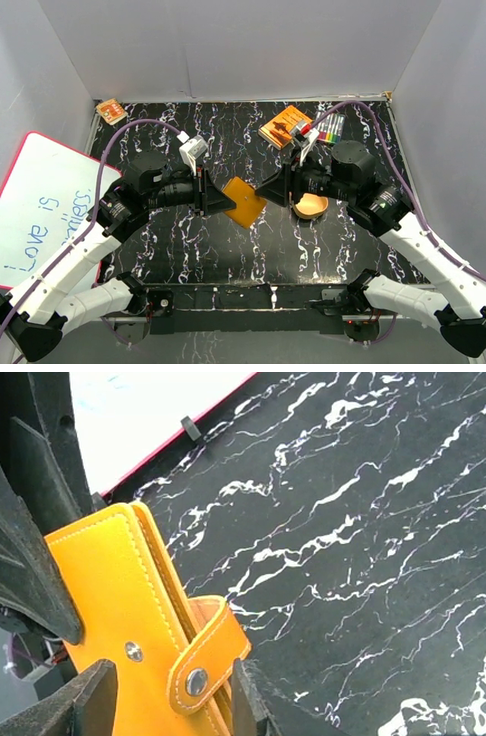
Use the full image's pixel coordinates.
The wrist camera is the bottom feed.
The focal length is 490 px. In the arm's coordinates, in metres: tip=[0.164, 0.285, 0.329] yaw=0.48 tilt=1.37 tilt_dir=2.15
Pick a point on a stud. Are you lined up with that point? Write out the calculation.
Stud: pixel (133, 651)
Where the gripper would land if lowered straight down: (199, 688)
Offset right in the image ≈ -0.026 m
Offset up in the image ≈ 0.018 m
Image right, in the arm's axes = (cos(yaw), sin(yaw)) = (cos(0.48), sin(0.48)) = (0.887, 0.462)
Image up, in the arm's axes = (-sin(yaw), cos(yaw)) = (-0.462, 0.887)
Move = offset right × image right + offset up × image up = -0.026 × (0.887, 0.462) + 0.018 × (-0.462, 0.887) = (-0.031, 0.004) m
Target = tip + move = (0.164, 0.285) + (-0.031, 0.004) = (0.133, 0.289) m
Distance to move = √((-0.031)² + 0.004²) = 0.031 m
Lined up (within 0.02 m)? 0.031 ≥ 0.02, so no
